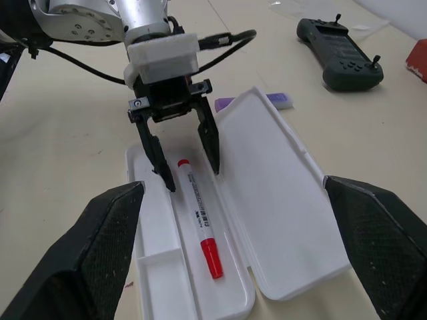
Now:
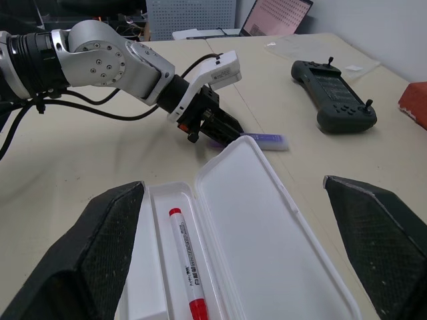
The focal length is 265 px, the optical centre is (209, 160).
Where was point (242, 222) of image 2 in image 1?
[250, 168]
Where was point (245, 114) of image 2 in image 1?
[250, 72]
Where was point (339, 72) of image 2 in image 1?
[347, 30]
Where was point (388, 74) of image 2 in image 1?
[397, 33]
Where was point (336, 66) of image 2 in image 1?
[343, 24]
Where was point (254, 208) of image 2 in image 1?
[262, 154]
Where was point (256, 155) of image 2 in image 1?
[265, 105]
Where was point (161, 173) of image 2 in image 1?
[168, 128]
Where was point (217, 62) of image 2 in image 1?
moved
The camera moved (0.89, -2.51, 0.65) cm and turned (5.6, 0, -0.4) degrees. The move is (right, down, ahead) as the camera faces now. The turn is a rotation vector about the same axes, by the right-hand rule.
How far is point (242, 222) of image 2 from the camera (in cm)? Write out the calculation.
In image 1: (250, 168)
Lens distortion: small
Corrected for the turn = (250, 168) rotated by (-5.6, 0, 0.4) degrees = (250, 194)
Disparity in y = 194 - 222 = -28 px
Pixels from centre = 194 - 160 = 34 px
Depth = (focal length * move down - pixels from centre * move ahead) / disparity = (265 * (-2.51) - 34 * 0.65) / (-28) = (-665.15 - 22.1) / (-28) = -687.25 / (-28) = 24.5 cm
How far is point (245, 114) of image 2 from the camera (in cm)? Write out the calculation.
In image 1: (250, 72)
Lens distortion: small
Corrected for the turn = (250, 72) rotated by (-5.6, 0, 0.4) degrees = (249, 100)
Disparity in y = 100 - 114 = -14 px
Pixels from centre = 100 - 160 = -60 px
Depth = (focal length * move down - pixels from centre * move ahead) / disparity = (265 * (-2.51) - (-60) * 0.65) / (-14) = (-665.15 - (-39)) / (-14) = -626.15 / (-14) = 44.7 cm
